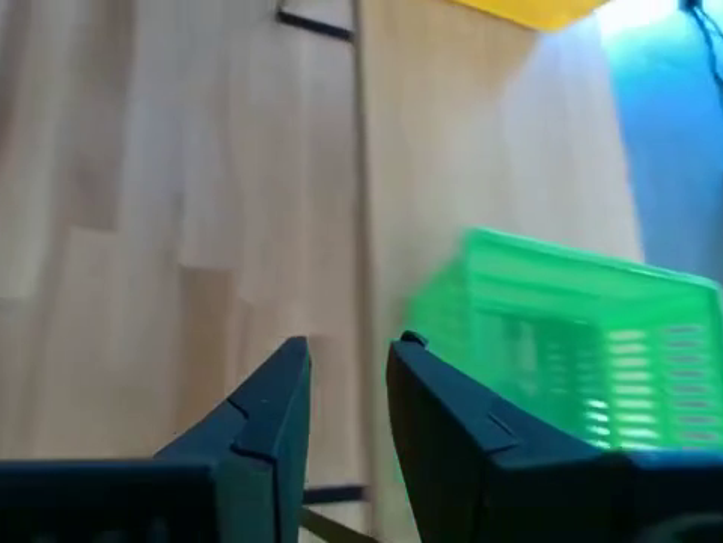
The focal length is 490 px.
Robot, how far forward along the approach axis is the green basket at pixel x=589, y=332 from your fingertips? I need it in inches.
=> Approximately 5.4 inches.
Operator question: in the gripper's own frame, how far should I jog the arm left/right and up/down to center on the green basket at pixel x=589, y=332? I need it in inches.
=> 5.6 inches to the right; 2.6 inches down.
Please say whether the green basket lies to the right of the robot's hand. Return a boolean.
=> True
